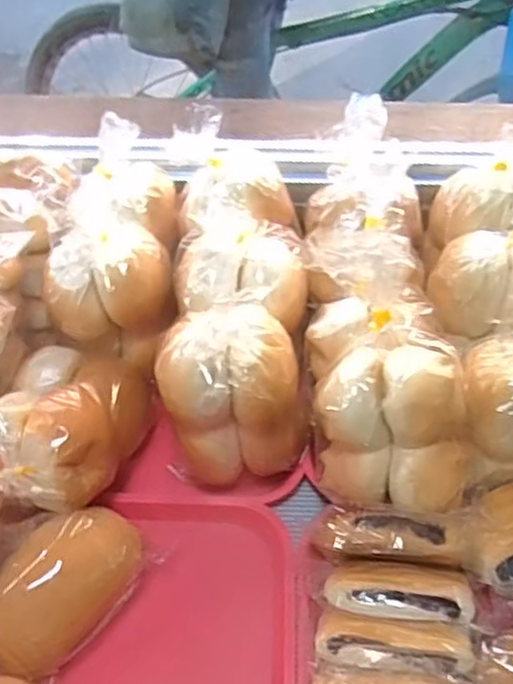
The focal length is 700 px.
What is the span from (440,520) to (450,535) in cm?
1.3

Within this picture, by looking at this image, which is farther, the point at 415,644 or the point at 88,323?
the point at 88,323

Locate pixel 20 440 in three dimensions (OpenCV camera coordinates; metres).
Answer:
(-0.176, 0.074, 0.513)

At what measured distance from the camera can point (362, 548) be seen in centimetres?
50.0

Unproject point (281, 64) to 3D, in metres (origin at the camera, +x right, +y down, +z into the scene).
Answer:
(0.052, -0.580, 1.515)

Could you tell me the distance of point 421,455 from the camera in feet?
1.709

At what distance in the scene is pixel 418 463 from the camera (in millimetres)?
521

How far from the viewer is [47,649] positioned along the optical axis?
18.68 inches

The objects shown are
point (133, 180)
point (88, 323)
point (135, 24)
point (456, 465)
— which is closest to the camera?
point (456, 465)

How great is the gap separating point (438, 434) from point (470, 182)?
257 millimetres

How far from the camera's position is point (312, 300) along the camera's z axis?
0.632 meters

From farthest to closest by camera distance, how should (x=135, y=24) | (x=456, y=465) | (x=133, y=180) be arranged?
(x=135, y=24)
(x=133, y=180)
(x=456, y=465)

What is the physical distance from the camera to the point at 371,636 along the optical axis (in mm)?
479

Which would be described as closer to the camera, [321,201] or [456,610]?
[456,610]

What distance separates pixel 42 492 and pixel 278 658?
0.212 metres

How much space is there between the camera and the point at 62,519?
0.515 m

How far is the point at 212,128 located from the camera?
65.3cm

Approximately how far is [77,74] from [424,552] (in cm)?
154.6

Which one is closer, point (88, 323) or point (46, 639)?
point (46, 639)

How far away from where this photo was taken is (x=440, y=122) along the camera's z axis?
862 mm

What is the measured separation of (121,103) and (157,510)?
1.561ft

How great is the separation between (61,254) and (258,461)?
0.782 ft

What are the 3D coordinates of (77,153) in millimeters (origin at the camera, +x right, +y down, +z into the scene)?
(-170, -178, 672)
